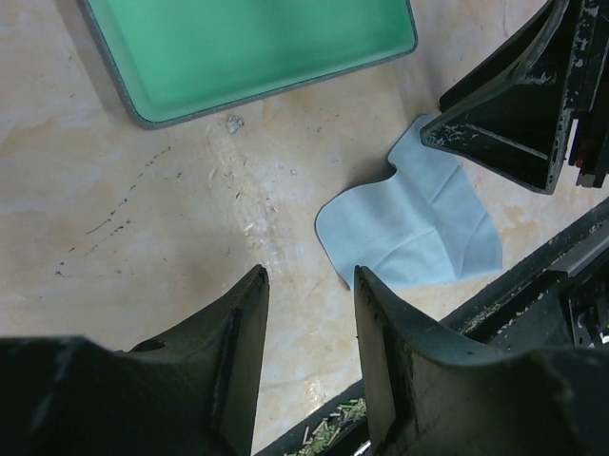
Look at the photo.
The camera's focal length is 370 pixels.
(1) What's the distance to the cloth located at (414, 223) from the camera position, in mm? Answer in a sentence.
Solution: The cloth located at (414, 223) has a depth from the camera of 230 millimetres.
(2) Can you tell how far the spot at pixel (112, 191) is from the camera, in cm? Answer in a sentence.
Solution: The camera is separated from the spot at pixel (112, 191) by 15.2 centimetres.
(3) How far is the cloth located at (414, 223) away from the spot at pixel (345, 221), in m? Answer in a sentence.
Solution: The estimated distance from the spot at pixel (345, 221) to the cloth located at (414, 223) is 0.047 metres.
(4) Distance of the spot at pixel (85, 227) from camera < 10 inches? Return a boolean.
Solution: True
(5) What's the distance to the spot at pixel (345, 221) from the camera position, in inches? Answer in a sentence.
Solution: From the lens, the spot at pixel (345, 221) is about 8.4 inches away.
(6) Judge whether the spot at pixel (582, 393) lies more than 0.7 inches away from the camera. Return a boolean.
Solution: True
